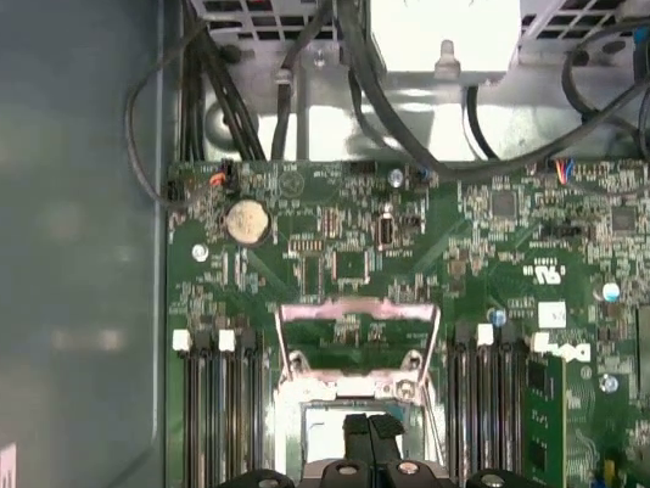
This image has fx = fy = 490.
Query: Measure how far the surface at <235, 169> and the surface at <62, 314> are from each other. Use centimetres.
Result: 10.5 cm
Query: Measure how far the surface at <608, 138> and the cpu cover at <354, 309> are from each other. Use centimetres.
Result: 15.7 cm
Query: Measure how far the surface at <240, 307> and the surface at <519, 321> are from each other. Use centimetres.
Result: 13.3 cm
